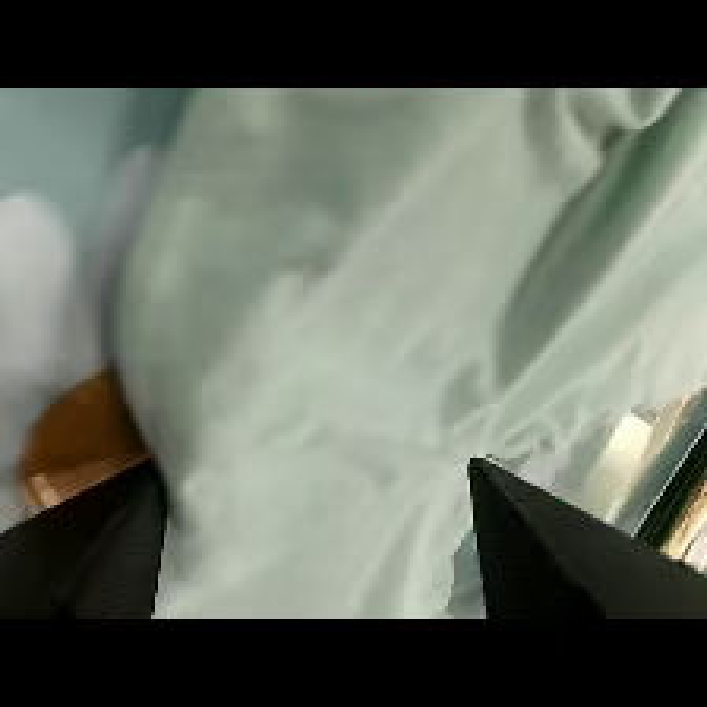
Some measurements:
What's the distance from my viewpoint to point (x=112, y=222)?
Answer:
135 mm
How much distance separates the camera from point (x=216, y=228)?
Answer:
153 mm
How far is point (x=279, y=112) from where the picture was taken?
Answer:
148 mm
Could you check if point (x=112, y=424) is closer to the camera than 100 mm? Reply YES or NO.
Answer:
NO
What is the Euclidean distance between point (x=216, y=228) and point (x=112, y=222)?
Answer:
25 mm
Distance of point (x=156, y=336) from the lens?
Answer:
155 mm
how far is it point (x=156, y=336) to point (x=29, y=440)
Answer:
32 mm
distance from camera to point (x=29, y=440)?
Answer:
147 mm
